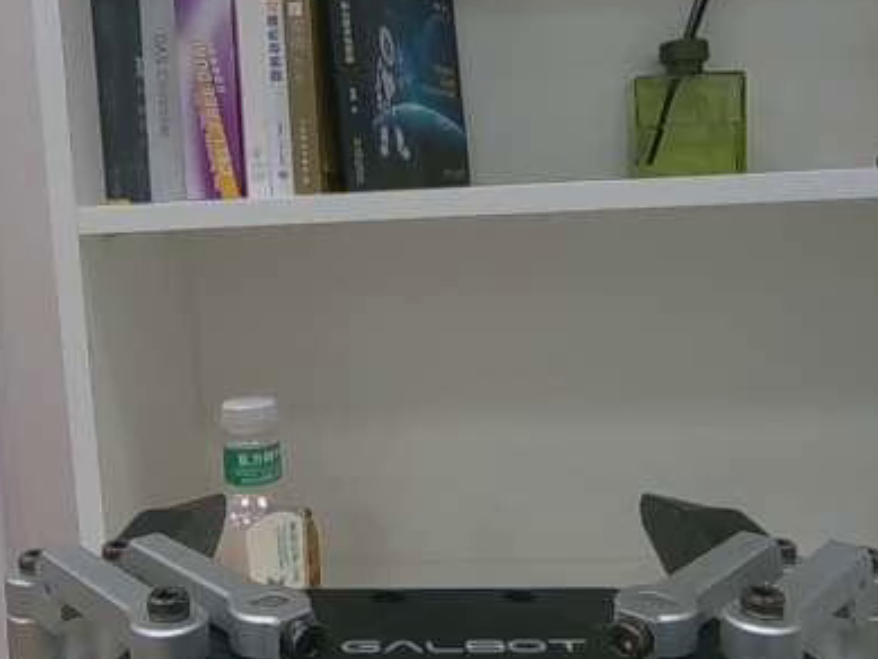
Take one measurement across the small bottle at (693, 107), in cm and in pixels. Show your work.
Actual size ≈ 8.9 cm
Opposite edges: (635, 107), (743, 107)
Size in the image = 743 − 635 = 108 px
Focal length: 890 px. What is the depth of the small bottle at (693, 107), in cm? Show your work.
Depth = focal length × actual size / size in the image = 890 × 8.9 / 108 = 73.3 cm
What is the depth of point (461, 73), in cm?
78.6
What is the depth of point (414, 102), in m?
0.69
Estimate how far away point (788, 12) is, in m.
0.76
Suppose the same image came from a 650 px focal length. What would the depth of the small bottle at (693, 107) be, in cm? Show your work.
Depth = focal length × actual size / size in the image = 650 × 8.9 / 108 = 53.6 cm
